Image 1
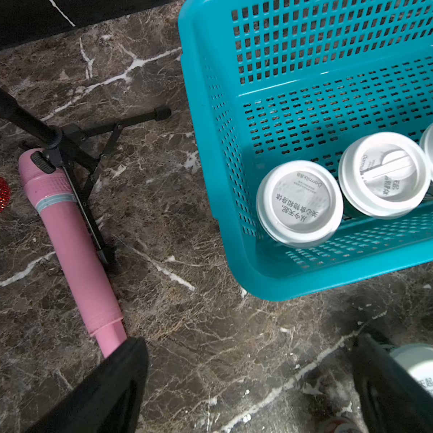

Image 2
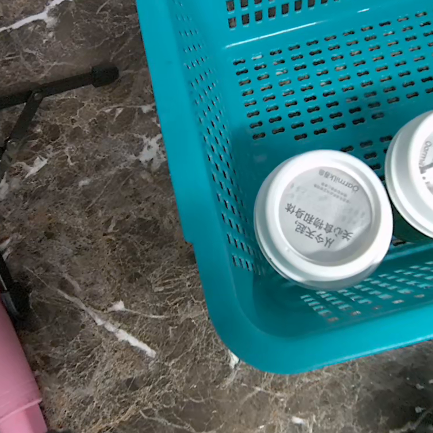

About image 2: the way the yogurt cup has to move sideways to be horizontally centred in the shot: left.
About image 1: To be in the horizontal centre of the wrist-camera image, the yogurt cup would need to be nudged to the left.
